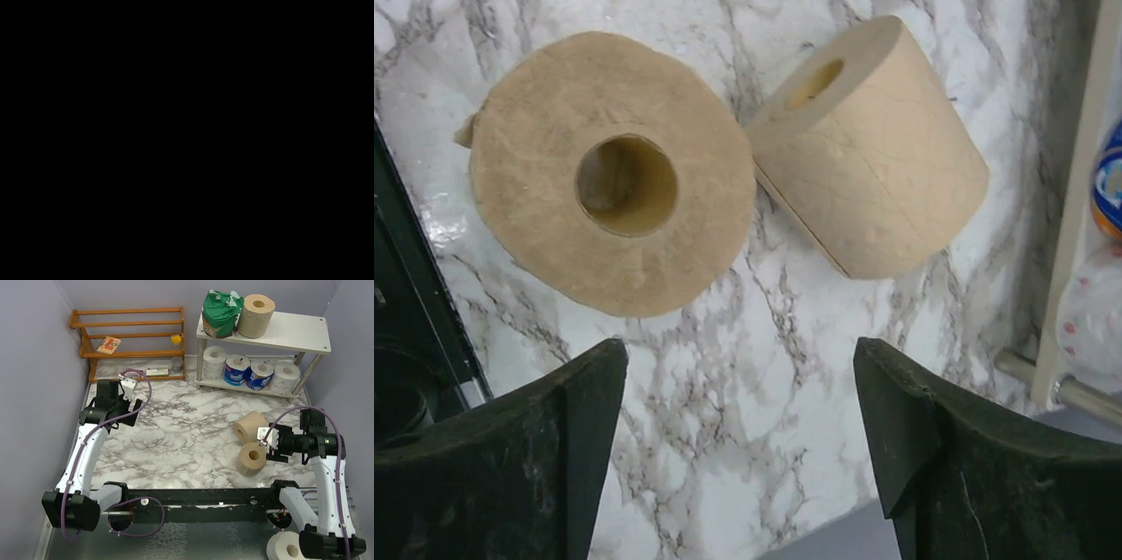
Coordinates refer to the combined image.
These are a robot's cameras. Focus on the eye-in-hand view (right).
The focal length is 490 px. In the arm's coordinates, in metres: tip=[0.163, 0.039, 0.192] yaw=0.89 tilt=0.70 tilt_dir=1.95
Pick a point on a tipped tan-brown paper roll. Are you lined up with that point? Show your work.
Tipped tan-brown paper roll: at (877, 151)
Where the gripper would land if lowered straight down: (679, 286)
Gap right in the picture ≈ 0.104 m
Gap up in the picture ≈ 0.057 m
Picture right, in the arm's axes = (cos(yaw), sin(yaw)) = (cos(0.89), sin(0.89)) = (0.629, 0.777)
Picture up, in the arm's axes = (-sin(yaw), cos(yaw)) = (-0.777, 0.629)
Move = gap right × picture right + gap up × picture up = 0.104 × (0.629, 0.777) + 0.057 × (-0.777, 0.629) = (0.021, 0.117) m
Target = tip + move = (0.163, 0.039) + (0.021, 0.117) = (0.184, 0.156) m
Length of the move = √(0.021² + 0.117²) = 0.119 m
Lined up (within 0.02 m)? 0.119 ≥ 0.02, so no
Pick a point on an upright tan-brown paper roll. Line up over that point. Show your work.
Upright tan-brown paper roll: at (613, 175)
Where the gripper would land if lowered straight down: (679, 286)
Gap right in the picture ≈ -0.011 m
Gap up in the picture ≈ 0.044 m
Picture right, in the arm's axes = (cos(yaw), sin(yaw)) = (cos(0.89), sin(0.89)) = (0.629, 0.777)
Picture up, in the arm's axes = (-sin(yaw), cos(yaw)) = (-0.777, 0.629)
Move = gap right × picture right + gap up × picture up = -0.011 × (0.629, 0.777) + 0.044 × (-0.777, 0.629) = (-0.041, 0.019) m
Target = tip + move = (0.163, 0.039) + (-0.041, 0.019) = (0.122, 0.058) m
Length of the move = √((-0.041)² + 0.019²) = 0.045 m
Lined up before moving (within 0.02 m)? 0.045 ≥ 0.02, so no
